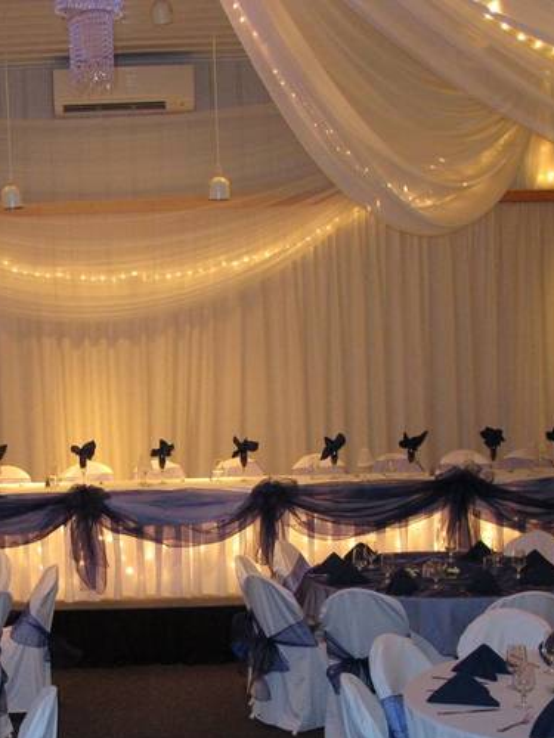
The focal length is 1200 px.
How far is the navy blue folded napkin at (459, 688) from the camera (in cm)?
414.1
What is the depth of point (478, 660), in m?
4.430
